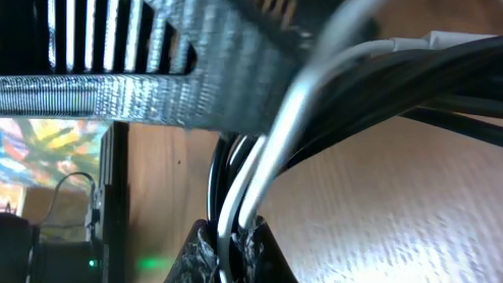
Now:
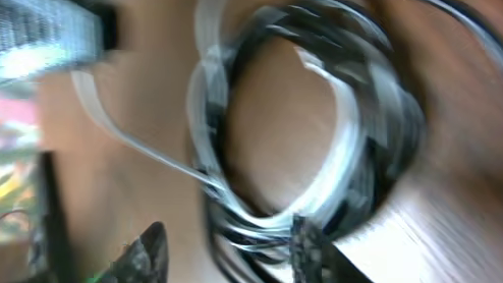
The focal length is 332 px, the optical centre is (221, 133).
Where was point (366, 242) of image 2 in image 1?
out of view
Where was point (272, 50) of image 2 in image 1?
hidden
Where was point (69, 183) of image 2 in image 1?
[140, 160]
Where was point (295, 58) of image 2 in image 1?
hidden
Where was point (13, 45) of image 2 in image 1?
moved
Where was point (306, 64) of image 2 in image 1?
hidden
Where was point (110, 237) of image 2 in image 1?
[179, 230]
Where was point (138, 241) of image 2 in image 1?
on the gripper
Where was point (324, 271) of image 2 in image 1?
on the gripper
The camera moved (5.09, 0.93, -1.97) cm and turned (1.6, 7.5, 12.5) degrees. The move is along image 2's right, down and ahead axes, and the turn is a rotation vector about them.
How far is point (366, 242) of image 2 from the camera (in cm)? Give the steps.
In image 1: out of view, so can't triangulate
Depth ≈ 12.9 cm
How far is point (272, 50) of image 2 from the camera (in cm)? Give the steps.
In image 1: hidden, so can't triangulate
Depth ≈ 17.2 cm
